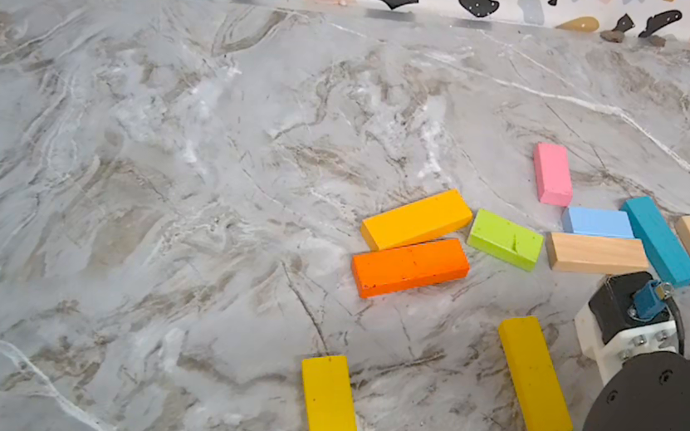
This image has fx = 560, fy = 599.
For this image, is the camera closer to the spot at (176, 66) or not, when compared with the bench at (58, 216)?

no

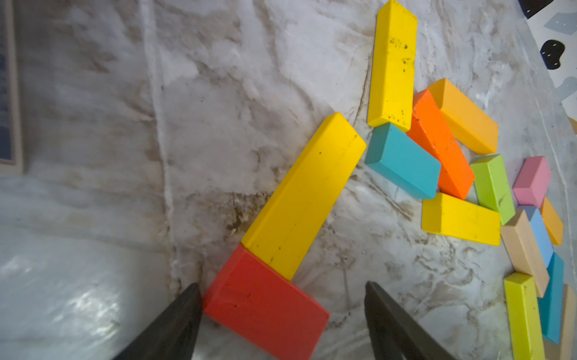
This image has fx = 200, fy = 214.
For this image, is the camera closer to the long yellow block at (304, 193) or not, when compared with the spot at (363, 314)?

yes

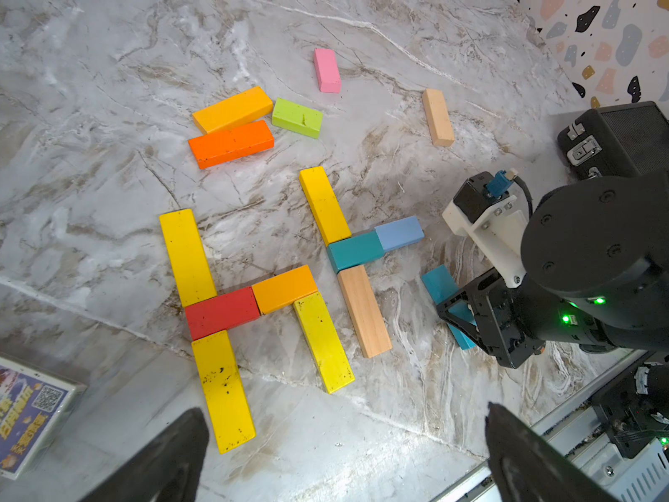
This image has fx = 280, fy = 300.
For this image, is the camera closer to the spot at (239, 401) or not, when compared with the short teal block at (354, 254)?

yes

